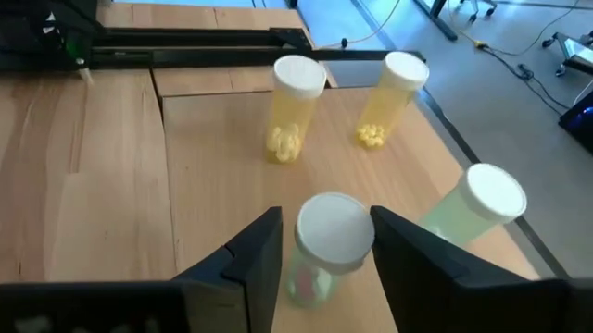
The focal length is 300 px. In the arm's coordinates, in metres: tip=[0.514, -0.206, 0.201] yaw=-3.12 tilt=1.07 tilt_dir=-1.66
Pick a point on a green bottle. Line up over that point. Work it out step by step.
Green bottle: at (324, 248)
Where the gripper would land: (331, 217)
Gap right in the picture: about -0.005 m
Gap up in the picture: about -0.016 m
Picture right, in the arm's axes = (cos(yaw), sin(yaw)) = (cos(-3.12), sin(-3.12)) = (-1.000, -0.022)
Picture up, in the arm's axes = (-sin(yaw), cos(yaw)) = (0.022, -1.000)
Move = gap right * picture right + gap up * picture up = -0.005 * (-1.000, -0.022) + (-0.016) * (0.022, -1.000) = (0.005, 0.016) m
New position = tip + move = (0.514, -0.206) + (0.005, 0.016) = (0.519, -0.190) m
Length of the move = sqrt(0.005^2 + 0.016^2) = 0.017 m
Already lined up (within 0.02 m)? 0.017 < 0.02, so yes
